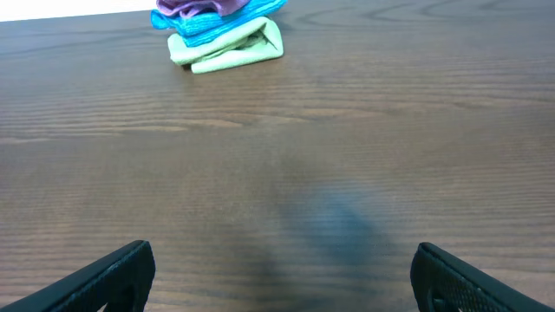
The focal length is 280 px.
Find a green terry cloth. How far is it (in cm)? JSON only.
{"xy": [249, 44], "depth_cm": 39.1}
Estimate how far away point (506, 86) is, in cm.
33.1
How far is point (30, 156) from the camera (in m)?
0.308
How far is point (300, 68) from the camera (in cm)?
38.3
